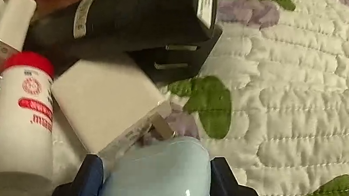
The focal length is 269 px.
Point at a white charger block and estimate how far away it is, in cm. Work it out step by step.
Position in the image: (108, 101)
Opposite edges: (68, 122), (143, 73)
Span in pixels = sqrt((143 - 68)^2 + (122 - 73)^2) = 90 px
Actual span: about 4.7 cm
Depth = focal length * actual span / span in pixels = 269 * 4.7 / 90 = 14.0 cm
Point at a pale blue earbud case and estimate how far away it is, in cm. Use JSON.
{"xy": [156, 187], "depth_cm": 9.3}
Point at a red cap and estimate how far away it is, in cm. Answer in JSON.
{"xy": [28, 62], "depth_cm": 14.2}
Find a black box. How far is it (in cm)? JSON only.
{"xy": [152, 9], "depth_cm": 11.3}
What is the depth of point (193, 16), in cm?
10.5
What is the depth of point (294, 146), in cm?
12.1
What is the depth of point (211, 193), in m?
0.10
